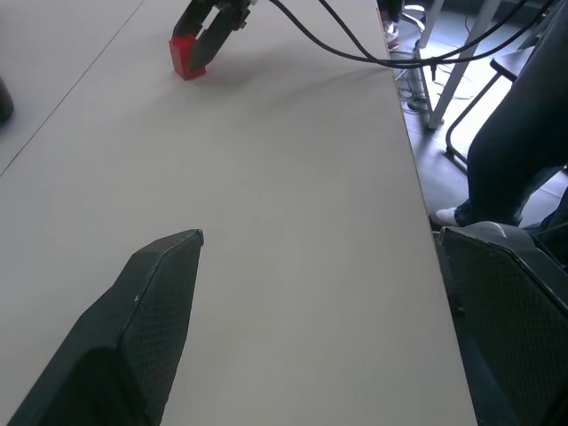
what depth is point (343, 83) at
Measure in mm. Roughly 395 mm.
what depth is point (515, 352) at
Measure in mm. Roughly 69 mm.
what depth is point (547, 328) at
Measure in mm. Roughly 62 mm.
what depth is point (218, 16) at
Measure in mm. Roughly 354 mm.
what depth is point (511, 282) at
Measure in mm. Roughly 71 mm.
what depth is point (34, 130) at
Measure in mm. Roughly 340 mm.
